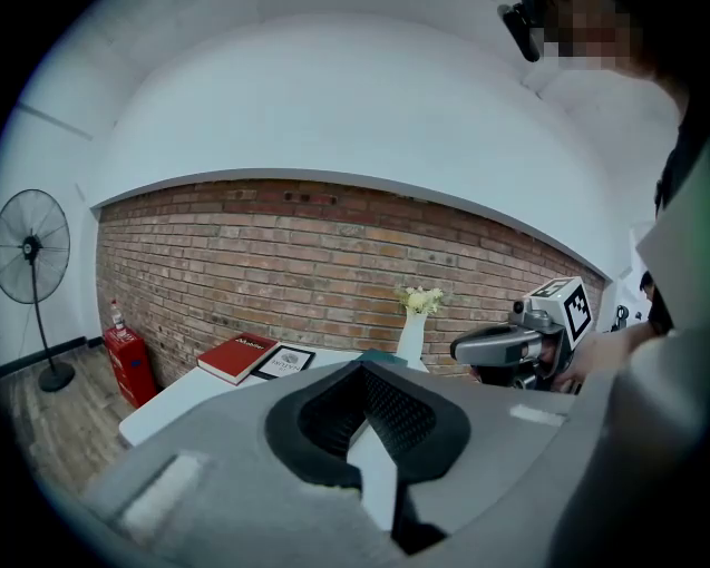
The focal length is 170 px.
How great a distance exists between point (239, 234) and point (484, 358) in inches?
34.67

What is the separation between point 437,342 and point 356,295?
44.8cm

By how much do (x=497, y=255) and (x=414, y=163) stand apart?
0.622m

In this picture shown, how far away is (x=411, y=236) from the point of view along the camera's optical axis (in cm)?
67.7

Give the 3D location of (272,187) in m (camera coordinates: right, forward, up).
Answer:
(-0.363, 0.634, 0.422)

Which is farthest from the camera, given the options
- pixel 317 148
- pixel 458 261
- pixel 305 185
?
pixel 458 261

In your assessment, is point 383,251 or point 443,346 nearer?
point 383,251

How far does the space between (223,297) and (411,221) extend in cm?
92.2

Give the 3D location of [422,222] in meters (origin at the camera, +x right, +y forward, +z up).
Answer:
(0.294, 0.671, 0.267)

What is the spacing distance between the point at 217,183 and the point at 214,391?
2.916 ft

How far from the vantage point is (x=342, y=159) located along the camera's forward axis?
499 millimetres

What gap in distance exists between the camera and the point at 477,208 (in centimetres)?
56.9

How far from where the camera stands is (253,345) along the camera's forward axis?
0.553m

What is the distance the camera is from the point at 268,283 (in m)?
0.675

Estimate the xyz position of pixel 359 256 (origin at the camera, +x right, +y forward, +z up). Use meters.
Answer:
(0.018, 0.678, 0.112)

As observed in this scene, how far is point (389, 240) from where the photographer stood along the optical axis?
675mm

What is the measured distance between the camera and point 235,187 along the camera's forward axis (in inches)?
24.63

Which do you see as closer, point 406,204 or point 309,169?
point 309,169

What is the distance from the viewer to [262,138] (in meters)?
0.475

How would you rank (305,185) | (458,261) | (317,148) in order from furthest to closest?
(458,261) → (305,185) → (317,148)

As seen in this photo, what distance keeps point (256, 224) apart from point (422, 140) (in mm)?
759

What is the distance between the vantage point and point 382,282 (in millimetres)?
691
